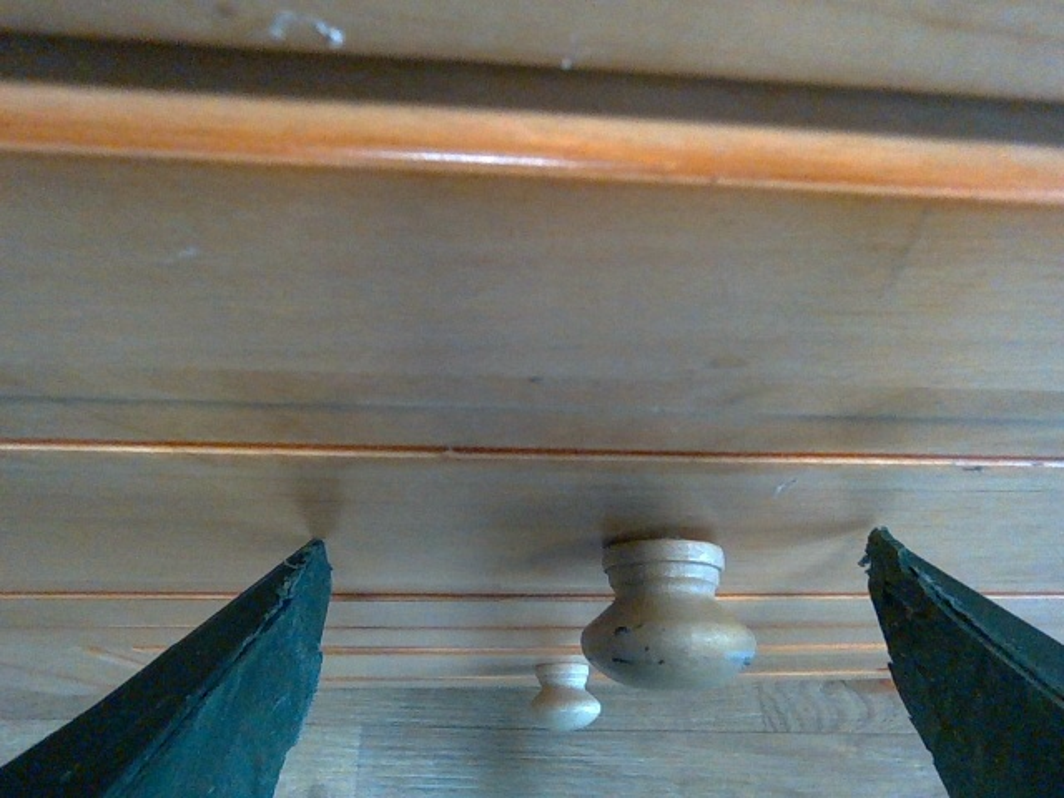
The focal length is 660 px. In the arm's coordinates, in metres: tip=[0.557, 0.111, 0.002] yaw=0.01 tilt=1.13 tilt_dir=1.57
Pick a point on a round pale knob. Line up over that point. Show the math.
Round pale knob: at (562, 707)
Where the gripper would land: (585, 555)
Error right in the image: about 0.008 m (as if seen from straight overhead; perspective puts the point's pixel left of the landing spot)
Error up in the image: about 0.004 m
Image right, in the arm's axes = (cos(yaw), sin(yaw)) = (cos(0.01), sin(0.01)) = (1.000, 0.010)
Image up, in the arm's axes = (-sin(yaw), cos(yaw)) = (-0.010, 1.000)
Move = error right * image right + error up * image up = 0.008 * (1.000, 0.010) + 0.004 * (-0.010, 1.000) = (0.008, 0.004) m
New position = tip + move = (0.557, 0.111) + (0.008, 0.004) = (0.565, 0.115) m
Length of the move = sqrt(0.008^2 + 0.004^2) = 0.009 m
Lined up to begin with (within 0.02 m)? 0.009 < 0.02, so yes
